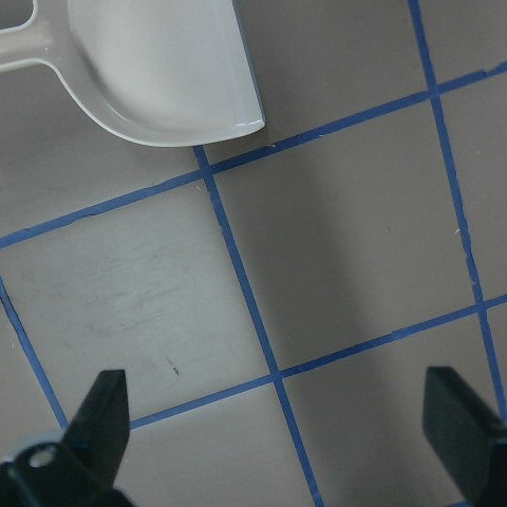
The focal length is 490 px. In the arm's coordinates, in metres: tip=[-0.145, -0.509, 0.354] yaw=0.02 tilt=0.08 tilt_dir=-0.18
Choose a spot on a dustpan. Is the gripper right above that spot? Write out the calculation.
Dustpan: pixel (157, 75)
Going straight down, the gripper lands at: (232, 213)
Gap right in the image ~ -0.068 m
Gap up in the image ~ 0.136 m
Image right, in the arm's axes = (cos(yaw), sin(yaw)) = (cos(0.02), sin(0.02)) = (1.000, 0.020)
Image up, in the arm's axes = (-sin(yaw), cos(yaw)) = (-0.020, 1.000)
Move = gap right * image right + gap up * image up = -0.068 * (1.000, 0.020) + 0.136 * (-0.020, 1.000) = (-0.071, 0.135) m
Goal = tip + move = (-0.145, -0.509) + (-0.071, 0.135) = (-0.216, -0.374) m
Distance to move = sqrt((-0.071)**2 + 0.135**2) = 0.153 m
Lined up (within 0.02 m)? 0.153 >= 0.02, so no
